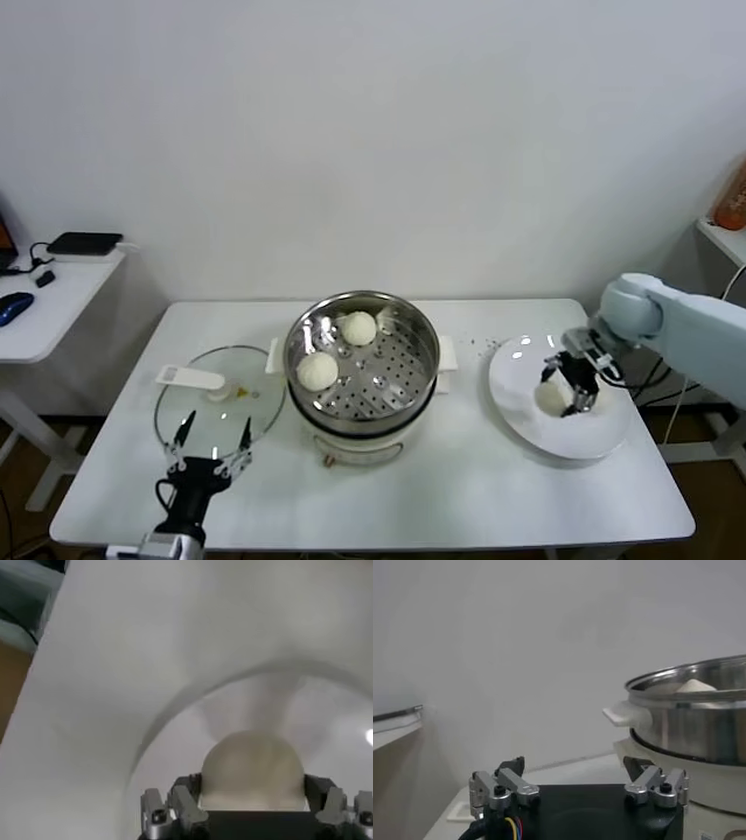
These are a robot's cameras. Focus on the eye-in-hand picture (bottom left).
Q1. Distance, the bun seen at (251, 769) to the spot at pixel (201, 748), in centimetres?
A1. 8.6 cm

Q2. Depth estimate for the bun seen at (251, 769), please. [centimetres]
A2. 22.7 cm

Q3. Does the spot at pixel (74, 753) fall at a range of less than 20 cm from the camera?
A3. no

